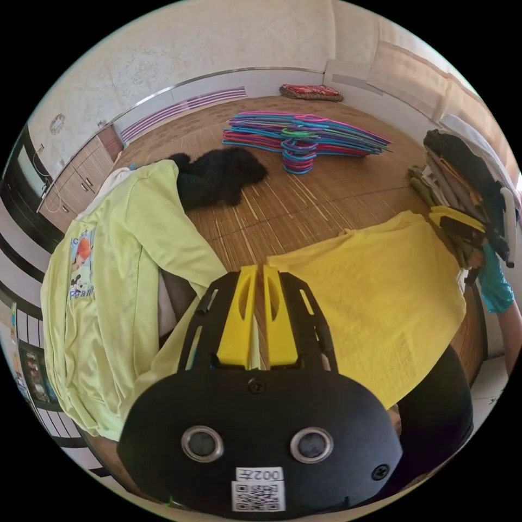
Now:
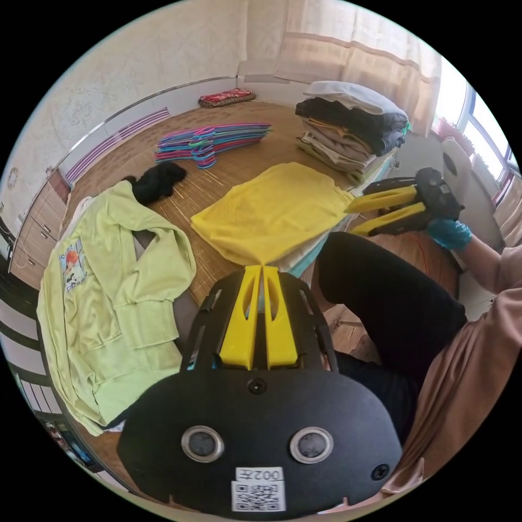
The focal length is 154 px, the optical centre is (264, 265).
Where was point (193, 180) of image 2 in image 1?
[275, 190]
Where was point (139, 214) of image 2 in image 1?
[175, 238]
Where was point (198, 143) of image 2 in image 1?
[298, 133]
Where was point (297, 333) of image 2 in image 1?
on the gripper
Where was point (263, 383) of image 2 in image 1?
on the gripper
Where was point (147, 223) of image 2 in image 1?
[185, 265]
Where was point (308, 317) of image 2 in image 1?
on the gripper
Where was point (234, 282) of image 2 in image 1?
on the gripper
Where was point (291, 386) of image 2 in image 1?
on the gripper
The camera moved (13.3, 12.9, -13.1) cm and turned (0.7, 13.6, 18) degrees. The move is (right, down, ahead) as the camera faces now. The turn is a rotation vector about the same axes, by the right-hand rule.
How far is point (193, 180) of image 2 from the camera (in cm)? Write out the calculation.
Match in image 1: (275, 190)
Lens distortion: too large to triangulate
Estimated depth: about 41.1 cm
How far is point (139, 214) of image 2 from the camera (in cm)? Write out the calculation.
Match in image 1: (175, 238)
Lens distortion: too large to triangulate
Estimated depth: about 28.0 cm
